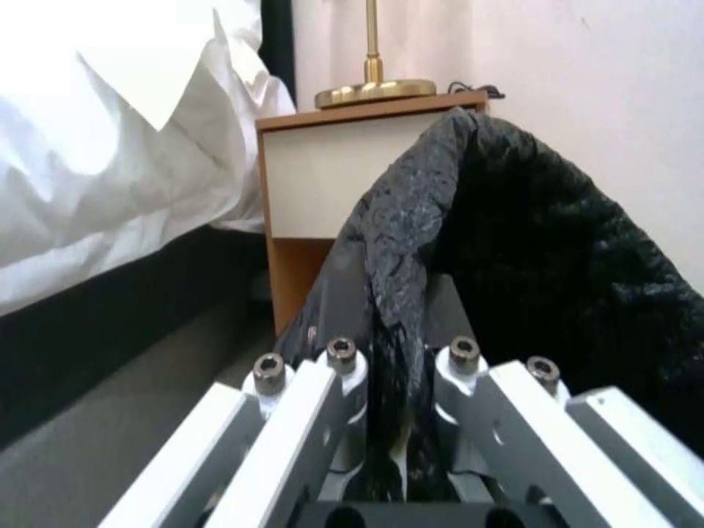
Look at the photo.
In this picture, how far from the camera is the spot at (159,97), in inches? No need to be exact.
About 15 in.

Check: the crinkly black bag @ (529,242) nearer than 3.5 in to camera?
no

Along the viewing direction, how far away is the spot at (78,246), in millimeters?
Roughly 388 mm from the viewpoint.

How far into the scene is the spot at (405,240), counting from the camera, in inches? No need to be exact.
Somewhere near 5 in.

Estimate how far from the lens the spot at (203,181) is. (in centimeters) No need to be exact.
I'd say 53 cm.

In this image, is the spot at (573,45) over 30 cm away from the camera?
yes

